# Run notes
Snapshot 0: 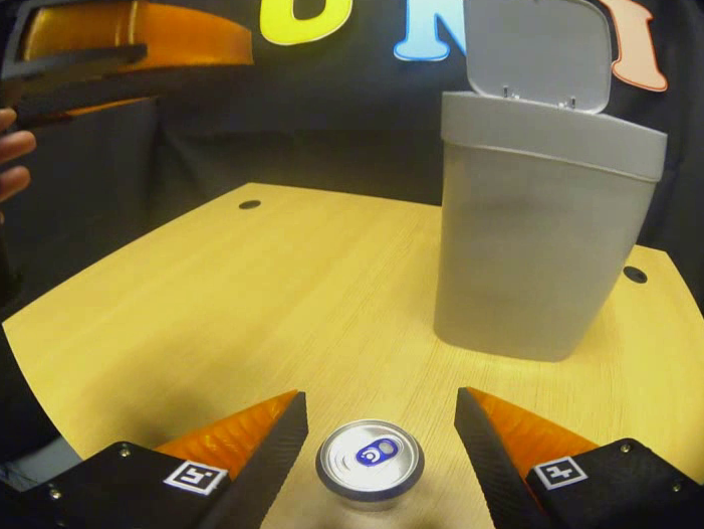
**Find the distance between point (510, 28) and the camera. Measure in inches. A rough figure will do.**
10

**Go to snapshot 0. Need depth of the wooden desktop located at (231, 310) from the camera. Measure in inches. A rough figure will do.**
16

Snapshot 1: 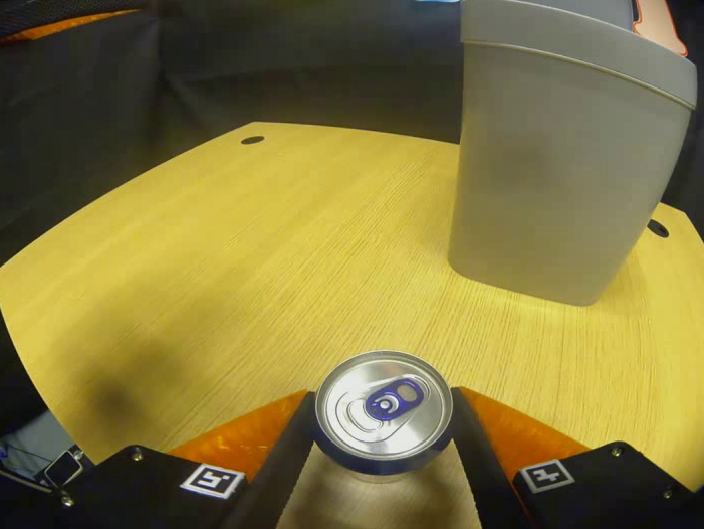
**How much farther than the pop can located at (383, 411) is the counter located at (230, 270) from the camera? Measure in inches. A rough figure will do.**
8

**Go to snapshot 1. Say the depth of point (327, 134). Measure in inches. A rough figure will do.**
25

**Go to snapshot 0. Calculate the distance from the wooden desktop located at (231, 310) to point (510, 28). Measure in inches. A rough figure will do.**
22

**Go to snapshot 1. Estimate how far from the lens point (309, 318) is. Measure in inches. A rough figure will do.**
11

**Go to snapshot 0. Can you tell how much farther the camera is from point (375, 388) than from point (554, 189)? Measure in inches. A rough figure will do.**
4

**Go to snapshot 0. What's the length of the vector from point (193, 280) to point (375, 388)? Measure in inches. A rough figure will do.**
13

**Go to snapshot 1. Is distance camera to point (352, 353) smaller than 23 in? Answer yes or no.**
Yes.

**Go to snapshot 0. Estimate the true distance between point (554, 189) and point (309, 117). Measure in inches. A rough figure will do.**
25

